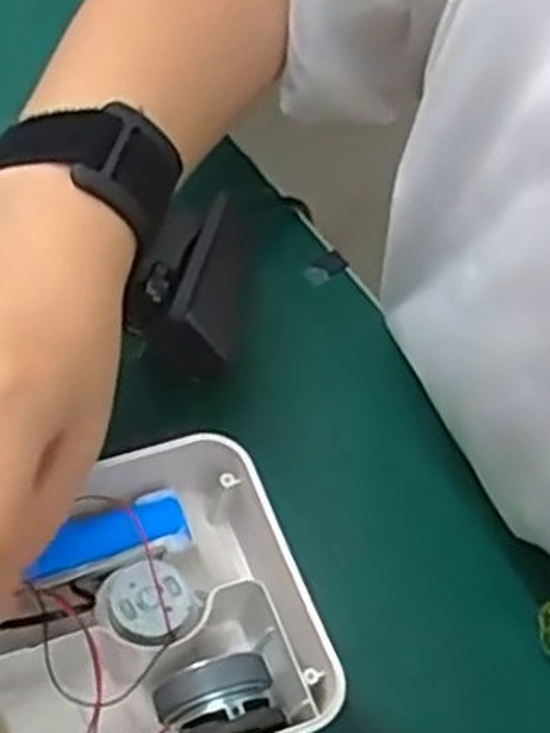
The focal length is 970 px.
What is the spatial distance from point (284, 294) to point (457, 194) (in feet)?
0.36

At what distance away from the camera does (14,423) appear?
236 millimetres

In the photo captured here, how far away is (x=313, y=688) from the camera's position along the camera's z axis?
0.28 meters

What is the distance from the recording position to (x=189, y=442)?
305mm

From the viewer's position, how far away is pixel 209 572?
1.058 ft

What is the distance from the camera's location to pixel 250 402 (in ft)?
1.31

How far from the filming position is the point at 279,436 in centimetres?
39.8

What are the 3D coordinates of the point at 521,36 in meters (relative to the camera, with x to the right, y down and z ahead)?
(0.063, -0.083, 0.274)

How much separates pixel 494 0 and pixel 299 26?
100mm

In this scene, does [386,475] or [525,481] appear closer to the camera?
[525,481]

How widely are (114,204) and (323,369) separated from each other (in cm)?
13.6

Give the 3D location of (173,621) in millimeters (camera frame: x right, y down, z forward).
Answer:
(-29, 75, 277)

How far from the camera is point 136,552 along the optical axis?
0.30m

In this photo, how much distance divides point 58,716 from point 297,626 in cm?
7.9

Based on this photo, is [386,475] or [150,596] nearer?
[150,596]

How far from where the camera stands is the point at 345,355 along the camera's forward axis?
0.40 metres

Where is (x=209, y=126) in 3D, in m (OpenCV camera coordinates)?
(-0.024, -0.085, 0.368)

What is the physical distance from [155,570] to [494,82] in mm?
166

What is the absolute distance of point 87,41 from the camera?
0.34m

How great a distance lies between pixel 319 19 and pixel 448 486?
0.588ft
